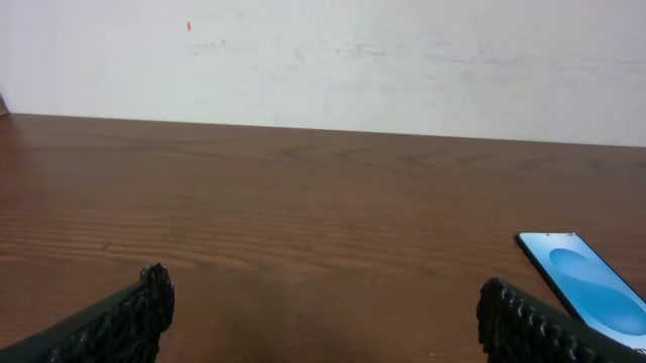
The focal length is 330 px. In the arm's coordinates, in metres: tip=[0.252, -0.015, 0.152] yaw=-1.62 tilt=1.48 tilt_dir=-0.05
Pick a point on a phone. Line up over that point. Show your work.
Phone: pixel (598, 297)
Where the gripper would land: below the image
Offset right in the image: about 0.261 m
Offset up in the image: about 0.137 m
Image right, in the arm's axes = (cos(yaw), sin(yaw)) = (cos(-1.62), sin(-1.62)) = (-0.049, -0.999)
Image up, in the arm's axes = (-sin(yaw), cos(yaw)) = (0.999, -0.049)
Move = offset right * image right + offset up * image up = 0.261 * (-0.049, -0.999) + 0.137 * (0.999, -0.049) = (0.124, -0.267) m
New position = tip + move = (0.252, -0.015) + (0.124, -0.267) = (0.376, -0.282) m
Length of the move = sqrt(0.124^2 + (-0.267)^2) = 0.294 m
Lined up to begin with (within 0.02 m)? 0.294 >= 0.02, so no
